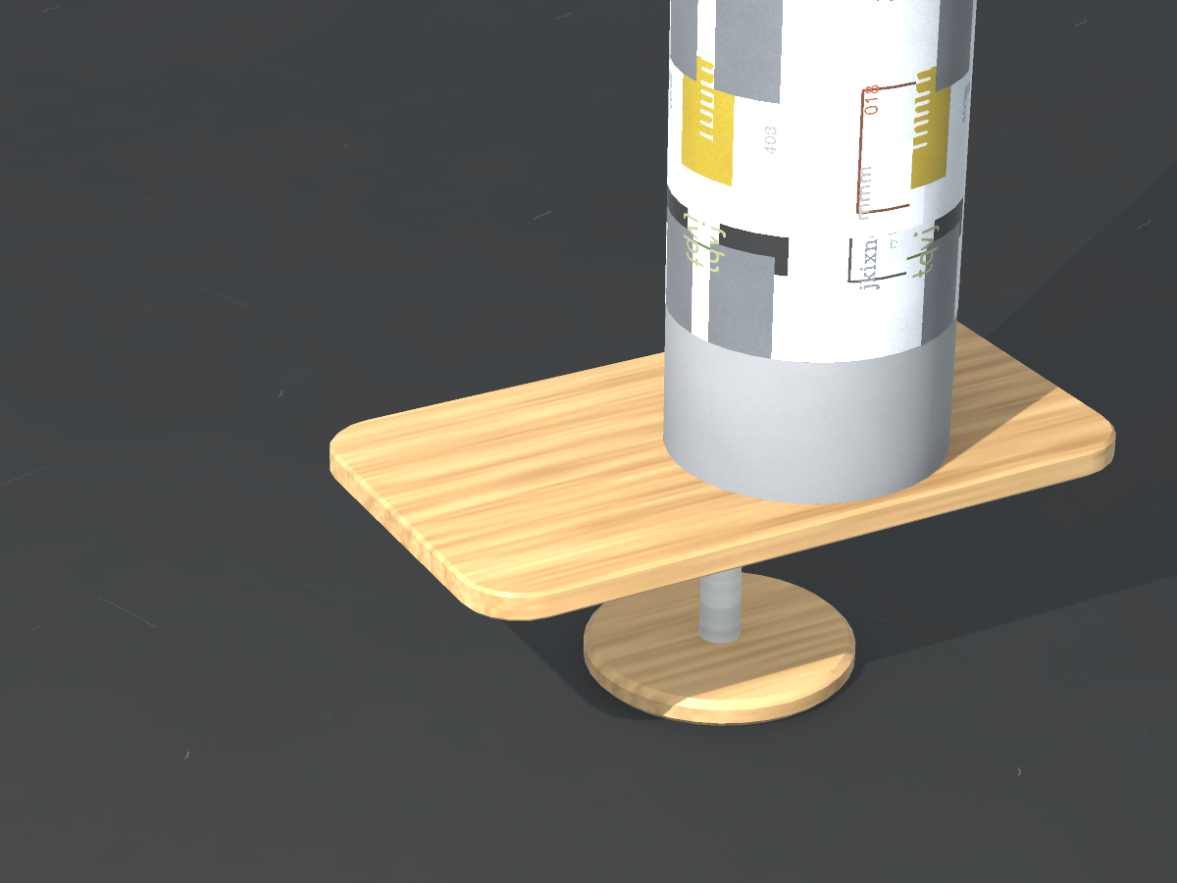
Please report the distance between the lens and the spot at pixel (691, 155). No need to be exact. Reply in plain English.

I'd say 810mm.

The spot at pixel (878, 473) — depth? No need to be exact. Reply in plain English.

It's about 834mm away.

Please compute the straight-line distance between the spot at pixel (1128, 290) and the spot at pixel (383, 73). No need to be exact. Reply in plain English.

My estimate is 342mm.

Could you estimate how far the spot at pixel (504, 439) is from the camera? No need to be exact. Reply in plain English.

I'd estimate 866mm.

Estimate how far from the lens the spot at pixel (383, 73) is. No need to be exact. Reply in plain English.

About 1313mm.

Does the spot at pixel (818, 445) lie farther from the camera than the spot at pixel (1128, 290)? Reply YES or NO.

NO

